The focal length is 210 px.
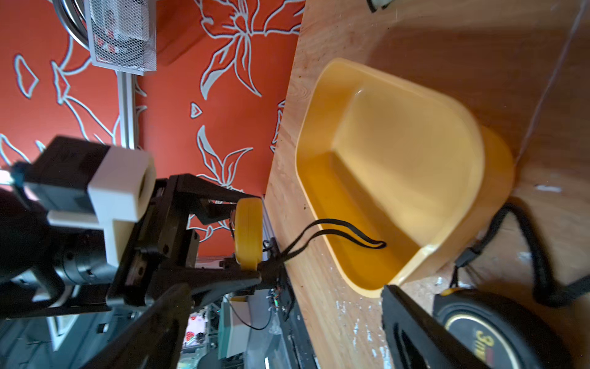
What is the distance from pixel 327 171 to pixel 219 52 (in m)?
0.479

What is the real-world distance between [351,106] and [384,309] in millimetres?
280

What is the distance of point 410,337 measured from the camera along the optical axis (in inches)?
2.96

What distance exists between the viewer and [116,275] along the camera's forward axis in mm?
146

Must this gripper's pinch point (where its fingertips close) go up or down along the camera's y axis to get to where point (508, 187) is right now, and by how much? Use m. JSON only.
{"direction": "up", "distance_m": 0.046}

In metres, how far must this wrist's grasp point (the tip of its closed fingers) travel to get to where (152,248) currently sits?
0.118

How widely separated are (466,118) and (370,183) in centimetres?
15.6

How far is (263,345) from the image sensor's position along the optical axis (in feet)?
1.994

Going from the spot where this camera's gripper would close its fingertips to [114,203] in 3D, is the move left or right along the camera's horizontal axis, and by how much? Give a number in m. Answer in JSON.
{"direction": "left", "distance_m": 0.103}

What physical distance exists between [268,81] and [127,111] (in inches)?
15.69

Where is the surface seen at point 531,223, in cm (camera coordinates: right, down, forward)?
(15.7, 2.6, 13.3)

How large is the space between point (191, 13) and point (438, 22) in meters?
0.578

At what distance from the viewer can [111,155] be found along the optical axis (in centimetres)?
12.5

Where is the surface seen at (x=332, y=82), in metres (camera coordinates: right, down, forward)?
(0.061, -0.126, 0.288)

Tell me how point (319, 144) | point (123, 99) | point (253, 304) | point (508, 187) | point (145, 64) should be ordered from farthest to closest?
point (253, 304)
point (123, 99)
point (145, 64)
point (319, 144)
point (508, 187)

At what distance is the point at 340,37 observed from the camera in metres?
0.373

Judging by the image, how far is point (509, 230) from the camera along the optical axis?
0.143m

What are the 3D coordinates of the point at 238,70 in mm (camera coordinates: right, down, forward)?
(-149, -303, 613)

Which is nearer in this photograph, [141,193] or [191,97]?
[141,193]

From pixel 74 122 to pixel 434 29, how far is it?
0.793 meters

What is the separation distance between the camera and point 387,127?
25.1cm

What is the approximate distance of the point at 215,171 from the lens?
71.0cm

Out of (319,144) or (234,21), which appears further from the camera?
(234,21)

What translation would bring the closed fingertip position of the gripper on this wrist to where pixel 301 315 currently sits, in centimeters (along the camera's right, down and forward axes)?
(2.5, 20.4, 32.0)

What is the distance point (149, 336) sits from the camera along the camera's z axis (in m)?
0.064

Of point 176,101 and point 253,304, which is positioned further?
point 253,304

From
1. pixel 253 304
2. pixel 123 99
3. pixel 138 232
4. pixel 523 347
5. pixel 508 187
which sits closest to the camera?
pixel 523 347
